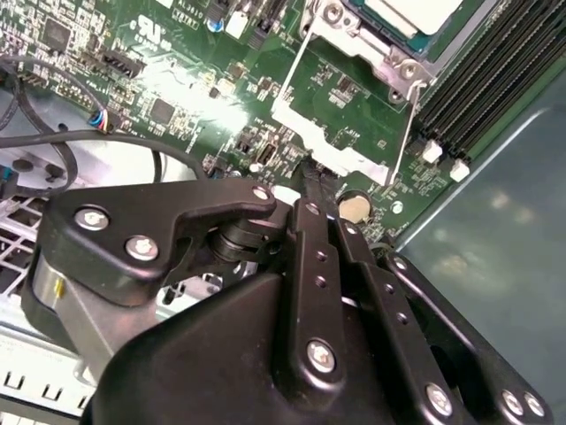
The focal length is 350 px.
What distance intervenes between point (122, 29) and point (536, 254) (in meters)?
0.213

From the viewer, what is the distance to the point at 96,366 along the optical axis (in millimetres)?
64

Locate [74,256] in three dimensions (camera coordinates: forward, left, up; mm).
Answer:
(66, 39, -9)

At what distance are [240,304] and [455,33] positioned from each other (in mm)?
165

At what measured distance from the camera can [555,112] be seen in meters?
0.170

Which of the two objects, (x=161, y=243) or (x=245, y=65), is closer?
(x=161, y=243)

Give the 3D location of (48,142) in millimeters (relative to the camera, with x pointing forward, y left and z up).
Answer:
(178, 120, 35)

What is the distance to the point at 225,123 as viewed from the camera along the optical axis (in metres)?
0.191

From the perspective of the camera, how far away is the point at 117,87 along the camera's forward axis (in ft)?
0.594

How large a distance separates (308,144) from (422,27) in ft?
0.266

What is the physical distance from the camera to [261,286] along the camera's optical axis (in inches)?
3.27

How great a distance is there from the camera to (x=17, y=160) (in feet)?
0.711

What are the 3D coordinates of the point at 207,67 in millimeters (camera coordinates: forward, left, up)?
(176, 37, 72)

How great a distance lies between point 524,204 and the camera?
0.162 meters

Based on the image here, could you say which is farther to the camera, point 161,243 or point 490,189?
point 490,189

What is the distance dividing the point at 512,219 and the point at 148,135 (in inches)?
7.54

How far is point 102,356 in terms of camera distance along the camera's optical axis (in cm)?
6.3

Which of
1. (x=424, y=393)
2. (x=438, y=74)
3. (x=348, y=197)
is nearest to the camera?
(x=424, y=393)

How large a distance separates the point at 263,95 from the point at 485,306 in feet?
0.485

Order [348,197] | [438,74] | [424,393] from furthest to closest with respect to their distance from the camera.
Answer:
1. [348,197]
2. [438,74]
3. [424,393]

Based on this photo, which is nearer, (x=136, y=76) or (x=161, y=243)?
(x=161, y=243)

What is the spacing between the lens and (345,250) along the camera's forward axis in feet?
0.367

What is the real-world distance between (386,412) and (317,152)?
0.314 ft
